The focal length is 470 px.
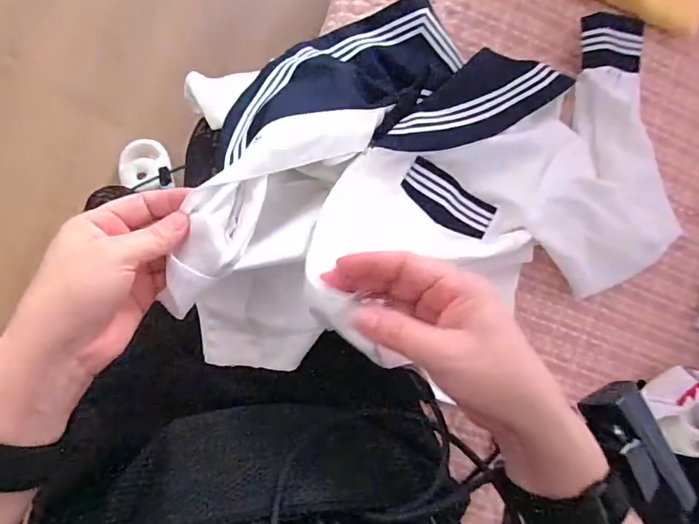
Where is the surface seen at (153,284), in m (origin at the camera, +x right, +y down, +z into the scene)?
(-0.130, 0.014, 0.314)

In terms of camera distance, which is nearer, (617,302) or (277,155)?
(277,155)

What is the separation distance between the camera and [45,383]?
25.1cm

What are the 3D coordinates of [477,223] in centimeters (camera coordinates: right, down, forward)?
(12.5, -3.9, 46.0)

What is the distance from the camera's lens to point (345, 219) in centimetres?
38.2

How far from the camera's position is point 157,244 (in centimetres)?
28.5

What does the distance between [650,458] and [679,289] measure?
403mm

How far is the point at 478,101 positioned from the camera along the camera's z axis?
17.43 inches

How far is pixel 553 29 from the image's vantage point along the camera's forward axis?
0.526 m

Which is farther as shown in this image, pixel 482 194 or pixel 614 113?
pixel 614 113

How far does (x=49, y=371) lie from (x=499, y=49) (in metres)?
0.520

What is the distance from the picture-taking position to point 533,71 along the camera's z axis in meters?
0.464

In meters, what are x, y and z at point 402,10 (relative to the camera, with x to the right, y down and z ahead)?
(0.056, -0.267, 0.489)

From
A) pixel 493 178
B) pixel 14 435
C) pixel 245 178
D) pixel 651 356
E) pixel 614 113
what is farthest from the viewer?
pixel 651 356

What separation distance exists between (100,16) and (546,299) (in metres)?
1.098

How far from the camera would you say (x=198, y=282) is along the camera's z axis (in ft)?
0.994

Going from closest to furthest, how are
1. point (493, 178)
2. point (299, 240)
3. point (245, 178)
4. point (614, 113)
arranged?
point (245, 178)
point (299, 240)
point (493, 178)
point (614, 113)

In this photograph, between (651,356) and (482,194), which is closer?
(482,194)

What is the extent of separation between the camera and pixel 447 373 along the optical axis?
253mm

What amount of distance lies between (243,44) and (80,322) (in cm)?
99.5

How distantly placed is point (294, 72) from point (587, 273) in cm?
36.6

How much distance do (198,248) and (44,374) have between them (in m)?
0.105

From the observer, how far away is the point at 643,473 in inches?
10.53
